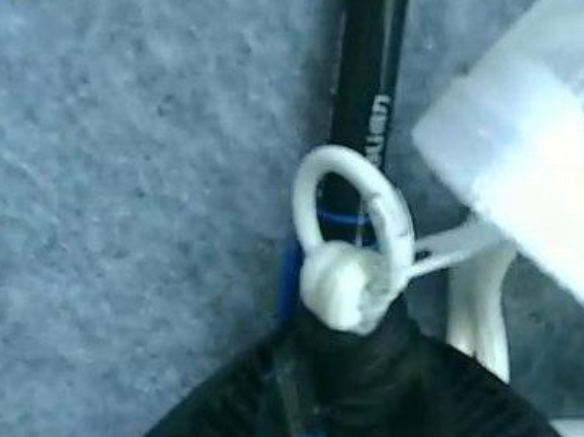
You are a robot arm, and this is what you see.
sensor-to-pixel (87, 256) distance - 136 mm
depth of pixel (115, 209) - 132 mm
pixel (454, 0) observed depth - 113 mm
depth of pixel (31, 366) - 144 mm
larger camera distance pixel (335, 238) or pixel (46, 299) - Pixel (46, 299)
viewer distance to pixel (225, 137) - 126 mm
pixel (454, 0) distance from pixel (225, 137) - 44 mm
